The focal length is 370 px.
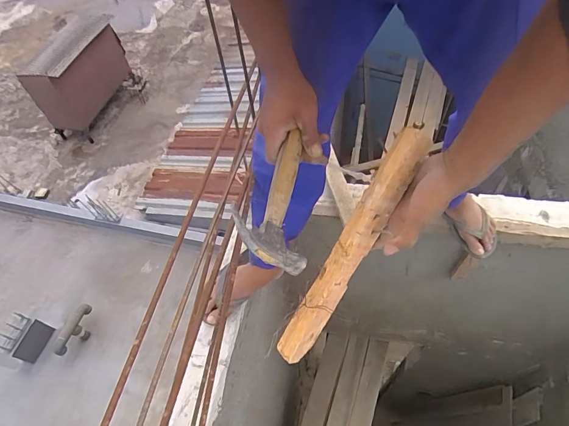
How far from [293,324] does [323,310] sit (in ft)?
0.17

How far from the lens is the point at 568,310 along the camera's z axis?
1404mm

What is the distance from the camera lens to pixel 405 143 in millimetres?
444

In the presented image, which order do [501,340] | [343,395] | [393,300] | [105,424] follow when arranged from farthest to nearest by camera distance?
[343,395] → [501,340] → [393,300] → [105,424]

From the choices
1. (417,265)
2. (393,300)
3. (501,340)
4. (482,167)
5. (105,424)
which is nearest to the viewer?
(482,167)

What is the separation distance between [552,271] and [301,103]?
1271 mm

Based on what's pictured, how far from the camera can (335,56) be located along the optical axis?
0.56m

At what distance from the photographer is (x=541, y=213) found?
3.410 feet

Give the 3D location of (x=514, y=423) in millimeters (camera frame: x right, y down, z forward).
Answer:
(1264, 1160, 2011)

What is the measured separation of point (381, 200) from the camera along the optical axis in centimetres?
45.6

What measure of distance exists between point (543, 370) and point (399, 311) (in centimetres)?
95.7

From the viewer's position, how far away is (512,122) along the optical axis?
0.39 meters

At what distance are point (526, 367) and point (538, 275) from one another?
96.5 centimetres

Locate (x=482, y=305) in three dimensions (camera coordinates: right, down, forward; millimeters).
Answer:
(810, 379, 1494)

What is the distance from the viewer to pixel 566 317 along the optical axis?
1437 millimetres

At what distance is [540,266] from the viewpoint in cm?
127.7

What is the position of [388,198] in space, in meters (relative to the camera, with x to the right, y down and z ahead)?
(0.131, -0.019, 0.462)

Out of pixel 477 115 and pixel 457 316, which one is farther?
pixel 457 316

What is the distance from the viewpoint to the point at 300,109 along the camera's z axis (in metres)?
0.47

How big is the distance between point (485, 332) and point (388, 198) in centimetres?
154.5

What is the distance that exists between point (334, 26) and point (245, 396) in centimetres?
102.4

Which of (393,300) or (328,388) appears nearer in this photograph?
(393,300)

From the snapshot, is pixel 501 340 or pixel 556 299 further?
pixel 501 340
